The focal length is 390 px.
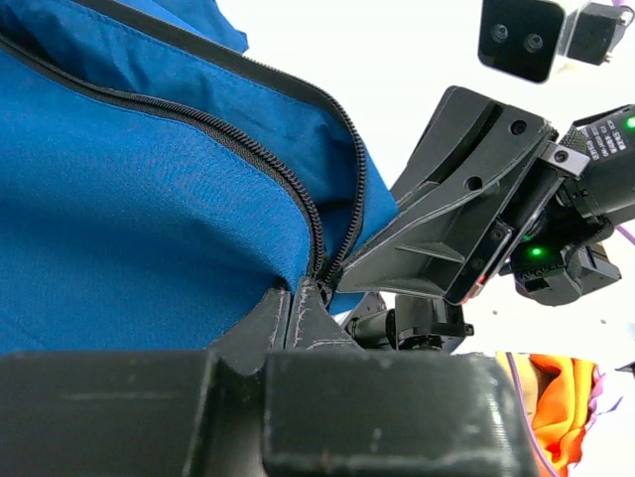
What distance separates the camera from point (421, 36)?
601mm

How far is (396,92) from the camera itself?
2.126 ft

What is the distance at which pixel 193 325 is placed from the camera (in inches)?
6.13

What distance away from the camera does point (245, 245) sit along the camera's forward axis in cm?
13.9

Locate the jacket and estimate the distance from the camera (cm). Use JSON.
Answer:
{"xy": [149, 219], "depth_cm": 14.5}

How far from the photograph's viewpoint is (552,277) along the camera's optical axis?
0.28 metres

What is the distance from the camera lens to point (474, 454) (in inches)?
1.14

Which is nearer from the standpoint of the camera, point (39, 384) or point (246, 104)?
point (39, 384)

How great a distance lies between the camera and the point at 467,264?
0.21 metres

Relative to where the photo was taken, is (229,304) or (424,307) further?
(424,307)

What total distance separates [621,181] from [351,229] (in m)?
0.18

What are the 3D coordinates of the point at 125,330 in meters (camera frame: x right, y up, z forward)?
(-0.077, -0.037, 0.161)

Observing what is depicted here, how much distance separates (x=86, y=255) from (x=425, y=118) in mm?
599

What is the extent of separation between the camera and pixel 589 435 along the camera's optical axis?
533 mm

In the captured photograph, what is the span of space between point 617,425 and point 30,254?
71.5 cm

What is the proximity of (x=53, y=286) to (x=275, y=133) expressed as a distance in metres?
0.11

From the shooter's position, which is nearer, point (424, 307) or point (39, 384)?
point (39, 384)

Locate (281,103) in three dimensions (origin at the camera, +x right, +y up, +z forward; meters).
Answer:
(-0.012, 0.056, 0.159)
